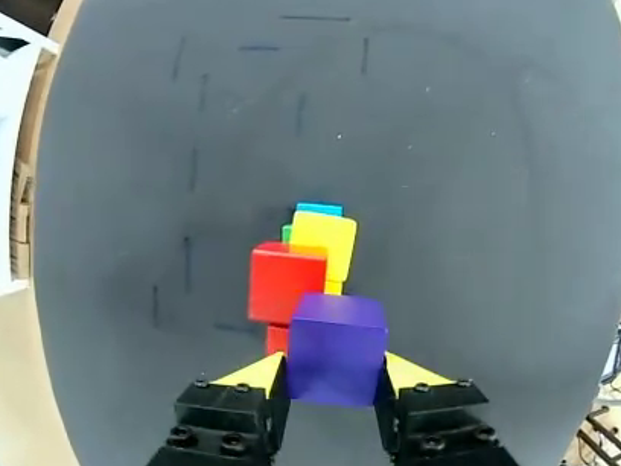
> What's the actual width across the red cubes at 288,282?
3.0 cm
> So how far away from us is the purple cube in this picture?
9.6 cm
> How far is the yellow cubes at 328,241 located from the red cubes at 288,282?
3.7 cm
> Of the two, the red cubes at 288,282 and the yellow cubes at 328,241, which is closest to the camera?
the red cubes
